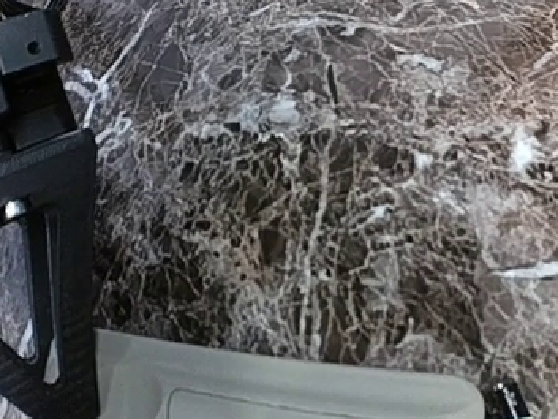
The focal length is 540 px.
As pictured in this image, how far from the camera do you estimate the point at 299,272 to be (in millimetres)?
160

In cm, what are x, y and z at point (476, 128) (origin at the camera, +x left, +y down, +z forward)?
(-6.0, -2.5, 15.8)

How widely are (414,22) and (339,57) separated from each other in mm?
30

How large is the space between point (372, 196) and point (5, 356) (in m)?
0.112

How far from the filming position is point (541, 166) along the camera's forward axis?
0.479 feet

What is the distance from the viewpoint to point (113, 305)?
0.178 meters

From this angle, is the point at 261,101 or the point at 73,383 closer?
the point at 73,383

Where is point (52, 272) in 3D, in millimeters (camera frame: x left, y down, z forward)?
(56, 15, 126)

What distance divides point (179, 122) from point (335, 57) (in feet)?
0.204

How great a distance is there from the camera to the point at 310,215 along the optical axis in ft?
0.543

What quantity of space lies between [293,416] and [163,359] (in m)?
0.040

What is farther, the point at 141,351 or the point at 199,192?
the point at 199,192

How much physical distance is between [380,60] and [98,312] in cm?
13.0

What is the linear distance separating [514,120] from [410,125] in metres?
0.033

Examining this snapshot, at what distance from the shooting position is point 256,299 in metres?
0.161

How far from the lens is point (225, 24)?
0.695 ft

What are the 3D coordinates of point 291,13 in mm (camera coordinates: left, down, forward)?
(-4, -76, 202)

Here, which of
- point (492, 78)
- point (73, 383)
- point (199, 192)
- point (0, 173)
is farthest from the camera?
point (199, 192)

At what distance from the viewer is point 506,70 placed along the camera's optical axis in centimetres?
16.1

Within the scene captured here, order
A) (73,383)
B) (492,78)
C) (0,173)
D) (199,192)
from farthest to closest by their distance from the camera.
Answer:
1. (199,192)
2. (492,78)
3. (73,383)
4. (0,173)

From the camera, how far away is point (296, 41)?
19.5 cm

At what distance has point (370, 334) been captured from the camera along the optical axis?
14.5 cm
